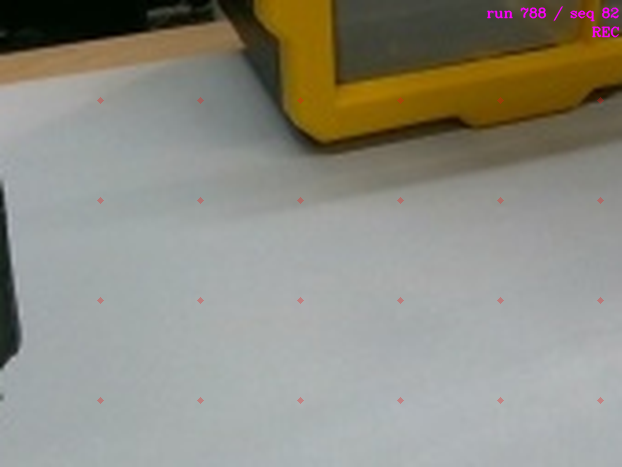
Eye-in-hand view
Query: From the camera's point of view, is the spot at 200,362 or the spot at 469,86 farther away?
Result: The spot at 469,86.
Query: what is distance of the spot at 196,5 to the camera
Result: 1.802 m.
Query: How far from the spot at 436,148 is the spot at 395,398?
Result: 0.135 m.
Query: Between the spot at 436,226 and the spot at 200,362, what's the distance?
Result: 0.098 m.
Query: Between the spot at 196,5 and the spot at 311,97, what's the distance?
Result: 1.592 m.
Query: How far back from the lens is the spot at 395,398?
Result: 0.219 m.
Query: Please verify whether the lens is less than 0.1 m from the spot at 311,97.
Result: Nope.
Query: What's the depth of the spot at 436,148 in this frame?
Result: 0.324 m.
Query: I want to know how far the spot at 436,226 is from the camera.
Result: 0.282 m.
